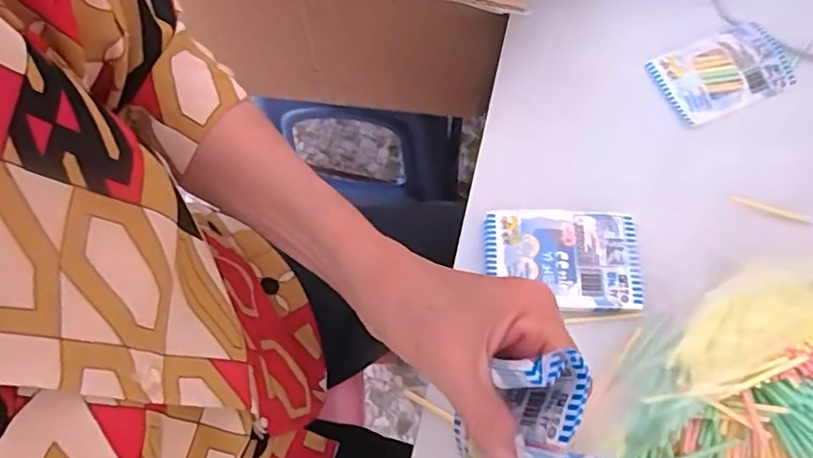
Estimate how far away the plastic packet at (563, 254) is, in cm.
40.8
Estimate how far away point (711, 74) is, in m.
0.463
